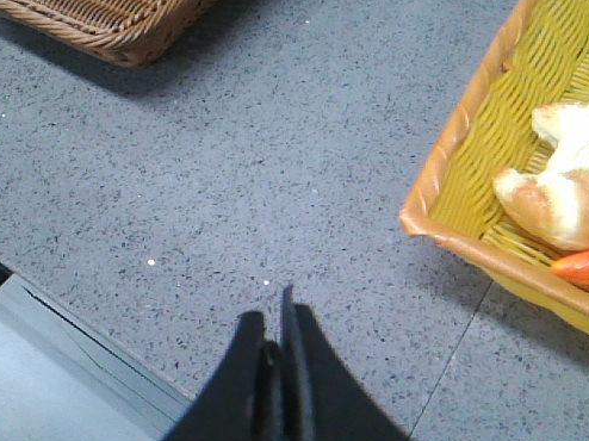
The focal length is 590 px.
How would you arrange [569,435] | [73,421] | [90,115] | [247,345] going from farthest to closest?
[73,421], [90,115], [569,435], [247,345]

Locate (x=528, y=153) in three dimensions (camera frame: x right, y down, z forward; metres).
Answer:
(0.145, -0.042, 0.372)

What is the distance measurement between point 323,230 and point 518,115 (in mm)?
139

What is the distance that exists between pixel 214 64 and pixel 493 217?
24.0 cm

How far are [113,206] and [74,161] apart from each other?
0.053 meters

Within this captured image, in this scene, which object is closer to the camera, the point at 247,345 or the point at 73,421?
the point at 247,345

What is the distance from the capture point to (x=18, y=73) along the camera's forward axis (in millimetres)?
457

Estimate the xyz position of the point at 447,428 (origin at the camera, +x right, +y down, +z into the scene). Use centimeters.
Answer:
(7.6, 10.4, 30.5)

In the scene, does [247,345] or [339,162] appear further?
[339,162]

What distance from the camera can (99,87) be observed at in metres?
0.445

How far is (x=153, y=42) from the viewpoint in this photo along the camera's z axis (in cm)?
41.3

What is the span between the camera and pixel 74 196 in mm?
391

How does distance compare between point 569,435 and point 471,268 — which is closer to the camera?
point 569,435

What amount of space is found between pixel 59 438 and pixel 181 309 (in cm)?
75.0

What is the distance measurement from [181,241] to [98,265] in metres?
0.053

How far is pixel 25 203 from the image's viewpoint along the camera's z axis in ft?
1.279

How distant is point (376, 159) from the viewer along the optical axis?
39.7 cm

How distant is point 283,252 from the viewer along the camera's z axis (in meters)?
0.362

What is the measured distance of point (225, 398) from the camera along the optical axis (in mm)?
82

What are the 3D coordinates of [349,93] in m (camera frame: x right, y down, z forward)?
(0.041, -0.094, 0.431)

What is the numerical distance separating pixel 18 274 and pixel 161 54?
0.195 m

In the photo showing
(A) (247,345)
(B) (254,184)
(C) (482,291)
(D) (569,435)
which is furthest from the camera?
(B) (254,184)

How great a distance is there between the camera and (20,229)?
1.240 ft
